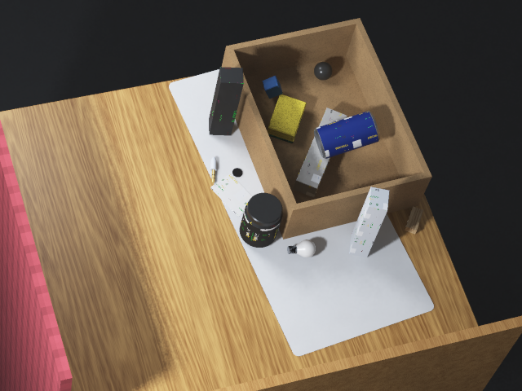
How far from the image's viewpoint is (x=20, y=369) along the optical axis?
127.09 inches

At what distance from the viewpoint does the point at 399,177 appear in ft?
10.789

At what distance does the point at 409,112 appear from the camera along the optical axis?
4.373 metres

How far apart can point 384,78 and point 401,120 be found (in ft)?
0.340

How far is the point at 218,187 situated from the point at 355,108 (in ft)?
1.183

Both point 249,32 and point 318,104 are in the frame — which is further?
point 249,32

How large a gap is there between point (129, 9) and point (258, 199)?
4.794ft

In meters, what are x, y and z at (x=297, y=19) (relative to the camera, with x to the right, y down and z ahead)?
(0.103, -0.499, 4.477)

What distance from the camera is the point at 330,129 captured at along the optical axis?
3.192 metres

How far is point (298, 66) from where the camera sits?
11.127ft

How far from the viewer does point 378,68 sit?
10.741ft

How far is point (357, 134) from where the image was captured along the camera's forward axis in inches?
125.57

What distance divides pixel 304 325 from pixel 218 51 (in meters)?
1.462

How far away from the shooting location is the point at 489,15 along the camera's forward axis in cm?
458.4

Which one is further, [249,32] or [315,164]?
[249,32]

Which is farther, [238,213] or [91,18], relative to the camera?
[91,18]

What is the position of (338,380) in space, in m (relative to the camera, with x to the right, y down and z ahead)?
(0.141, 0.339, 2.895)
